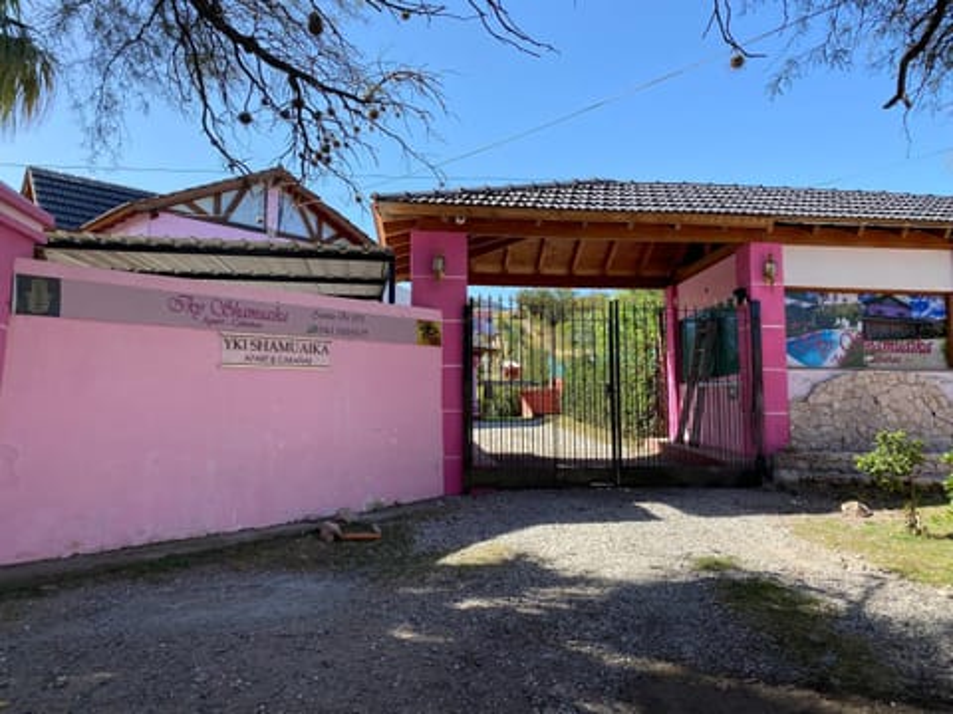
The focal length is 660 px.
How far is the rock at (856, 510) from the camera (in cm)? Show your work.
Opposite edges: (840, 508), (873, 511)
True span ≈ 36.2 cm
Span in pixels = sqrt((873 - 840)^2 + (511 - 508)^2) = 33 px
Depth = focal length * true span / span in pixels = 660 * 36.2 / 33 = 724.0 cm
